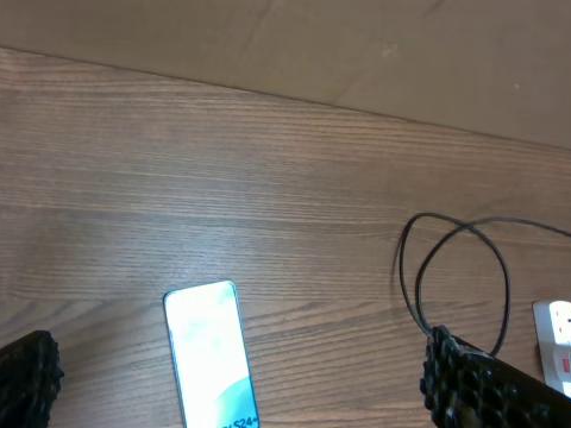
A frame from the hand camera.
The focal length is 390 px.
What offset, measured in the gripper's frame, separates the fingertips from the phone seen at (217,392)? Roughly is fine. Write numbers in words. left by three centimetres, down by twenty-six centimetres, forward by twenty centimetres
